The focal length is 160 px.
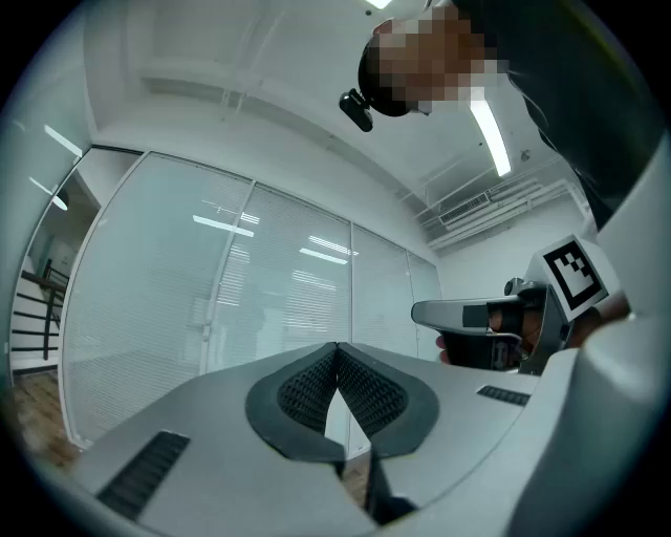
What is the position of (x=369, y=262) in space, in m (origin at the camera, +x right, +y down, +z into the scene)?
(0.341, -0.045, 1.561)

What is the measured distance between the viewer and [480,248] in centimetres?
225.6

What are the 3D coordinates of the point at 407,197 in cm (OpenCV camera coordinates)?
(118.2, -114.7, 235.8)

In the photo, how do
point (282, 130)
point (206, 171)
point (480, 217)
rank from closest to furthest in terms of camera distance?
1. point (206, 171)
2. point (282, 130)
3. point (480, 217)

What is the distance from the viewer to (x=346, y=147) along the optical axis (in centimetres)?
179.4

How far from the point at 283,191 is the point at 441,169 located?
2.15 m

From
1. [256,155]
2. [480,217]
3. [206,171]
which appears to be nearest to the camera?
[206,171]

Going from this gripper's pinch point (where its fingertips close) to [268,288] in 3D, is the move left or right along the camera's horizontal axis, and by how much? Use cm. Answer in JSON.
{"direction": "left", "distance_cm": 43.3}

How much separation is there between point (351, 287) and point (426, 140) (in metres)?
1.97

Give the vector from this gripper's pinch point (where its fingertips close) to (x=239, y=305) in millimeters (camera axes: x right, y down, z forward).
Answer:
(-569, 172, 722)

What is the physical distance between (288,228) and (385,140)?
158.8 centimetres

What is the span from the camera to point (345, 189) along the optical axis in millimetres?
1711

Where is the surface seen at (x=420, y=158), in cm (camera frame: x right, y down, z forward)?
(112.6, -143.1, 170.2)

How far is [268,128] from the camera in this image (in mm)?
1336

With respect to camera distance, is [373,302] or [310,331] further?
[373,302]

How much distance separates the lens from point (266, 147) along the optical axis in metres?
1.25

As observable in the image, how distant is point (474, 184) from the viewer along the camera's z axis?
1.86m

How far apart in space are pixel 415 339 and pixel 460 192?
239.5cm

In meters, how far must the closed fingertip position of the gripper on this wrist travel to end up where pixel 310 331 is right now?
1.01

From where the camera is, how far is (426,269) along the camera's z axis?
7.545 ft

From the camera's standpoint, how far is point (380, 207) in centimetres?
202.0

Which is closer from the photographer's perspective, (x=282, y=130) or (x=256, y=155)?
(x=256, y=155)

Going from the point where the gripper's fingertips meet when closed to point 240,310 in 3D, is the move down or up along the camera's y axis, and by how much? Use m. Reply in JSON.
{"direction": "down", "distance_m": 0.203}

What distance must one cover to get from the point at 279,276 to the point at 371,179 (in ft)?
6.54

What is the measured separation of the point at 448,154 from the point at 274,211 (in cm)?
224.9

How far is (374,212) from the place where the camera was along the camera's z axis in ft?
6.26

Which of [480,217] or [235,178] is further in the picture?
[480,217]
